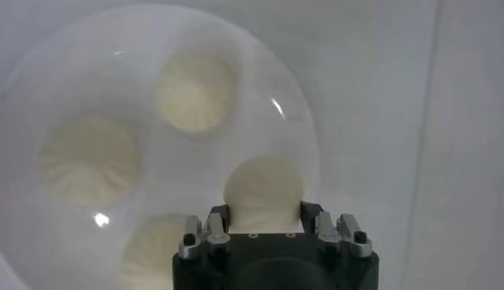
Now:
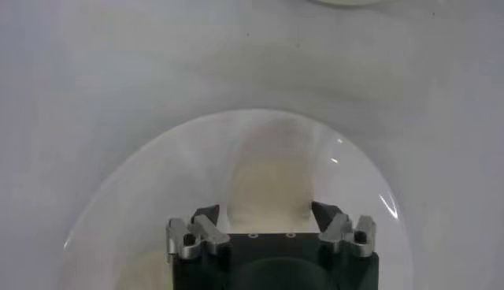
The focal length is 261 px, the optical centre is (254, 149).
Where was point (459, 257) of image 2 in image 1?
[371, 178]
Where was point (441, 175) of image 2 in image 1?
[361, 104]
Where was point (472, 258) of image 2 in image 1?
[382, 180]
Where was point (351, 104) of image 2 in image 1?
[282, 26]
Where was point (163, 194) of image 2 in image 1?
[93, 72]
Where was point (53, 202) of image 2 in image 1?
out of view
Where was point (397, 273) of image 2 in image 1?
[309, 175]
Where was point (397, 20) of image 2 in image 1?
out of view
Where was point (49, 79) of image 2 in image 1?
out of view
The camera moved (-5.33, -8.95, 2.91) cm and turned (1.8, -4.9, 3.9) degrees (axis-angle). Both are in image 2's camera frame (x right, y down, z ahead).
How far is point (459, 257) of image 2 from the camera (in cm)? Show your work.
Same point in image 1: (371, 178)
Lens distortion: small
With the camera's turn undone = (371, 178) rotated by (-1.8, 4.9, -3.9) degrees = (402, 179)
Shift in y = 179 - 257 = -78 px
Pixels from centre = 179 - 149 = 30 px
Depth = (focal length * move down - pixels from centre * move ahead) / shift = (261 * (-8.95) - 30 * 2.91) / (-78) = (-2335.95 - 87.3) / (-78) = -2423.25 / (-78) = 31.1 cm
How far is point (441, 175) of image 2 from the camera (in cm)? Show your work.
Same point in image 1: (361, 104)
Lens distortion: small
With the camera's turn undone = (361, 104) rotated by (-1.8, 4.9, -3.9) degrees = (384, 103)
Shift in y = 103 - 175 = -72 px
Pixels from centre = 103 - 149 = -46 px
Depth = (focal length * move down - pixels from centre * move ahead) / shift = (261 * (-8.95) - (-46) * 2.91) / (-72) = (-2335.95 - (-133.86)) / (-72) = -2202.09 / (-72) = 30.6 cm
